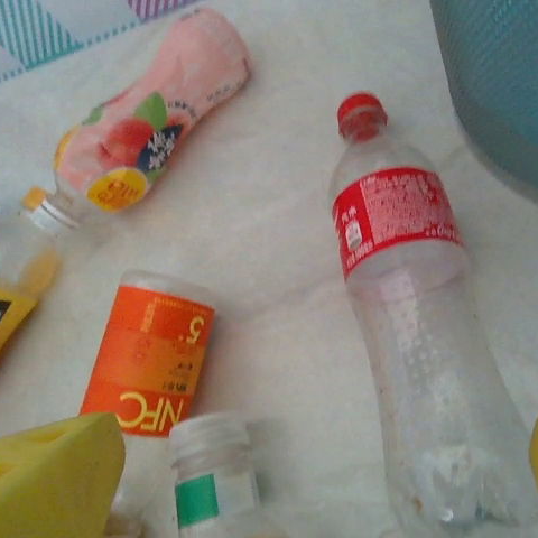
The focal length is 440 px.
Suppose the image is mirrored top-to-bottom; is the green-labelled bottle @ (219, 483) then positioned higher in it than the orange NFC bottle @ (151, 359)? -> yes
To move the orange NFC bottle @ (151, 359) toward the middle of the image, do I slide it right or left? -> right
